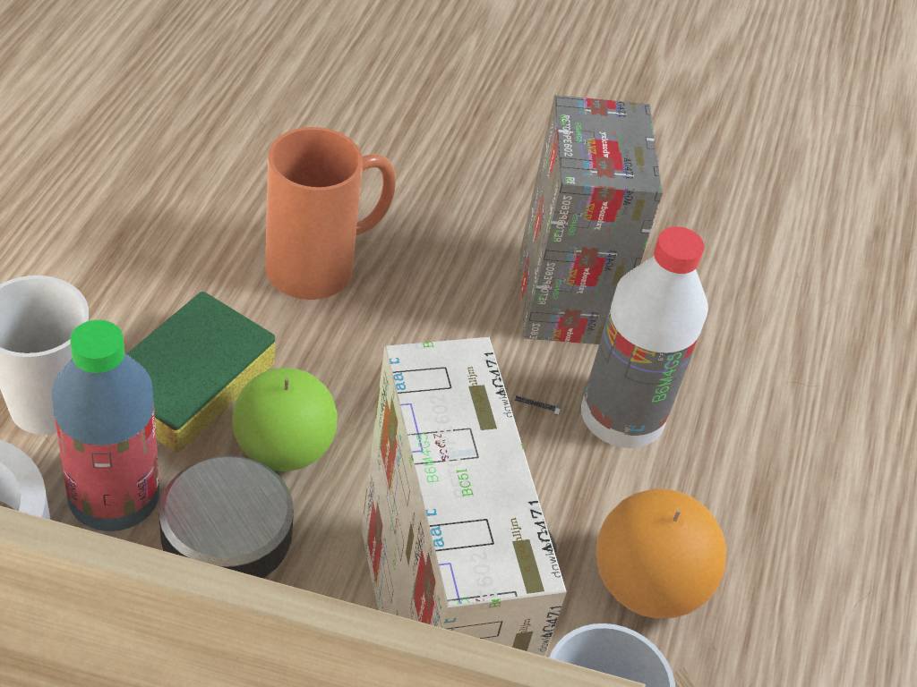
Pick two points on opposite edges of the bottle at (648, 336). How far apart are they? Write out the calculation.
True size ≈ 6.1 cm
Endpoints: (606, 322), (693, 351)
Size in pixels = √((693 - 606)² + (351 - 322)²) = 92 px
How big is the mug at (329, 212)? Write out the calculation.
True size ≈ 12.7 cm
Endpoints: (328, 296), (332, 129)
Size in pixels = √((332 - 328)² + (296 - 129)²) = 167 px
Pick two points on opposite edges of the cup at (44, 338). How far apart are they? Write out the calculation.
True size ≈ 11.0 cm
Endpoints: (44, 275), (44, 434)
Size in pixels = 434 - 275 = 159 px
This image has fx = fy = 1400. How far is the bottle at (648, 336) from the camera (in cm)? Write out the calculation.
Depth = focal length × true size / size in pixels = 1400 × 6.1 / 92 = 92.8 cm
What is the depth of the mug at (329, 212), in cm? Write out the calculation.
Depth = focal length × true size / size in pixels = 1400 × 12.7 / 167 = 106.5 cm
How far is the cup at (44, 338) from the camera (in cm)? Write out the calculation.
Depth = focal length × true size / size in pixels = 1400 × 11.0 / 159 = 96.9 cm
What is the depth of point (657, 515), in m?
0.877
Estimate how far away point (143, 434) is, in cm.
85.5
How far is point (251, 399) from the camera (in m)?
0.921
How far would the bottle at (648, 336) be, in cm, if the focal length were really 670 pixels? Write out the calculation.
Depth = focal length × true size / size in pixels = 670 × 6.1 / 92 = 44.4 cm
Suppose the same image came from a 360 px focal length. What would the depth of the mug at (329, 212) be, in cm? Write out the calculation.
Depth = focal length × true size / size in pixels = 360 × 12.7 / 167 = 27.4 cm
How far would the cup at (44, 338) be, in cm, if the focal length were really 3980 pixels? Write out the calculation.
Depth = focal length × true size / size in pixels = 3980 × 11.0 / 159 = 275.3 cm
